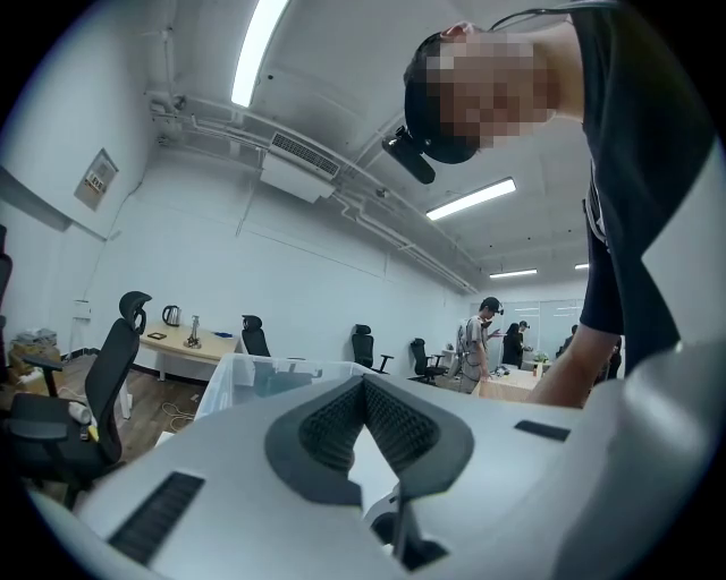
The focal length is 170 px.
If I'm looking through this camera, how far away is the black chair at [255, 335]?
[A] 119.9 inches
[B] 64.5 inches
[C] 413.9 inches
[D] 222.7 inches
B
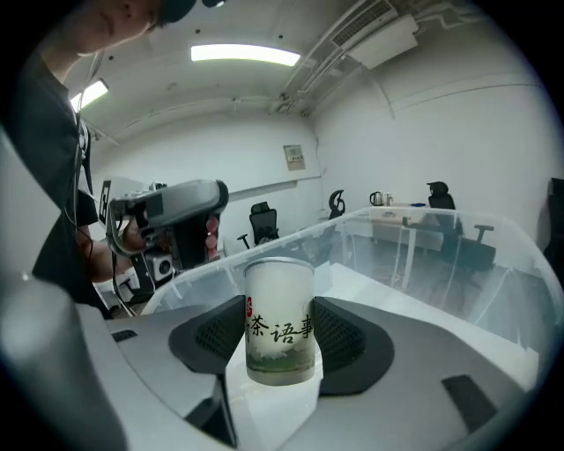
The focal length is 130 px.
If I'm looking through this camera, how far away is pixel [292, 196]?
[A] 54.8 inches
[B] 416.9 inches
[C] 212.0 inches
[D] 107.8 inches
D
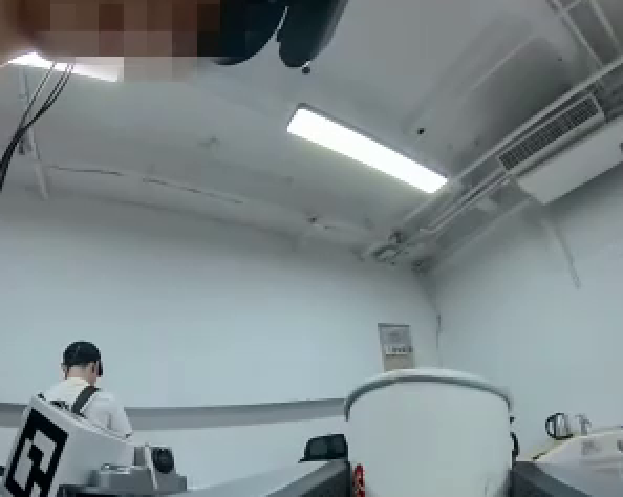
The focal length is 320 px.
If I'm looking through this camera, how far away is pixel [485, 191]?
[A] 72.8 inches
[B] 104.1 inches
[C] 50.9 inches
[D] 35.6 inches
B
